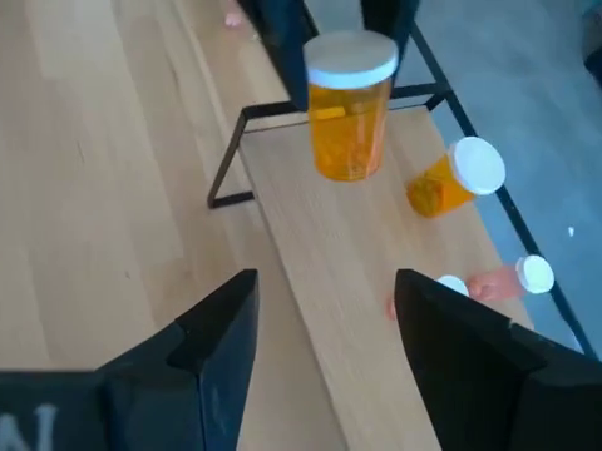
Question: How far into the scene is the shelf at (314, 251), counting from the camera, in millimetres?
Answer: 305

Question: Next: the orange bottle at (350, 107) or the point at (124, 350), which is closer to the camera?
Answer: orange bottle at (350, 107)

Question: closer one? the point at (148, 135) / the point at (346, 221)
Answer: point at (346, 221)

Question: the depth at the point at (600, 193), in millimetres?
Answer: 1999

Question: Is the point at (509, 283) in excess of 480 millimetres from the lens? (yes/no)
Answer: No

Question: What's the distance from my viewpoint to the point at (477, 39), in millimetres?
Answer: 2135

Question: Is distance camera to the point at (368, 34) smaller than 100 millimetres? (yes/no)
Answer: No

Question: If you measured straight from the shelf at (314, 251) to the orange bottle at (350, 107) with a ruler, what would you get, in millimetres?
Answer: 137

